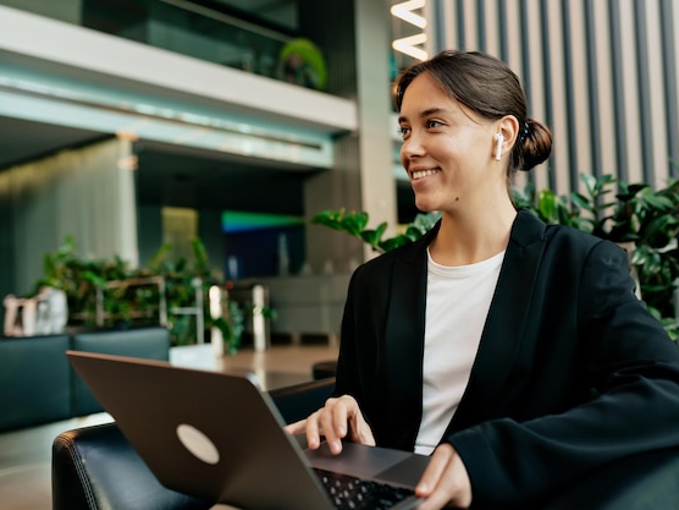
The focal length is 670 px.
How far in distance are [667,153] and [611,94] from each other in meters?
0.30

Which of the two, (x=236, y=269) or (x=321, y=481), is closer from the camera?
(x=321, y=481)

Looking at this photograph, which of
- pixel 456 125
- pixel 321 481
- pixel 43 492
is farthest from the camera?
pixel 43 492

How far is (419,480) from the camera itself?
0.79 metres

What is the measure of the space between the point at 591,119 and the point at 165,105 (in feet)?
20.2

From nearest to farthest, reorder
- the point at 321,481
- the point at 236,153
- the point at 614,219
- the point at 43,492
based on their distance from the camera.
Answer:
1. the point at 321,481
2. the point at 614,219
3. the point at 43,492
4. the point at 236,153

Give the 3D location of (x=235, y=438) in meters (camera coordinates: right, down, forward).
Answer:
(-0.11, 0.19, 0.70)

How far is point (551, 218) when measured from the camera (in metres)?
2.07

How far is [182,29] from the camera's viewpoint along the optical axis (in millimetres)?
7782

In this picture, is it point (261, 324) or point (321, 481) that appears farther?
point (261, 324)

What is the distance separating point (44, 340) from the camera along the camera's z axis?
10.8 ft

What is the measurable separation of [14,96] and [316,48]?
182 inches

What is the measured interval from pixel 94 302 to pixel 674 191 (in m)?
6.06

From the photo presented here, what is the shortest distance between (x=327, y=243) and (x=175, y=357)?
14.8 feet

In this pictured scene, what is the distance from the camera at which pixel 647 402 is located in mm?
819

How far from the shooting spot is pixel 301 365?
6.74 meters

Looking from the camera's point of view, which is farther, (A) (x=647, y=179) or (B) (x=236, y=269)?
(B) (x=236, y=269)

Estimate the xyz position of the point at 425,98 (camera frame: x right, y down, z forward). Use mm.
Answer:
(142, -257, 1094)

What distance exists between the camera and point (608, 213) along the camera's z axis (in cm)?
249

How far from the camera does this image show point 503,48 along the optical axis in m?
2.66

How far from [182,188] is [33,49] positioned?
5.82 m

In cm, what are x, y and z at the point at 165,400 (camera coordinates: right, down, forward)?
(-19, 16, 73)

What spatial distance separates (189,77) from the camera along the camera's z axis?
7476 mm
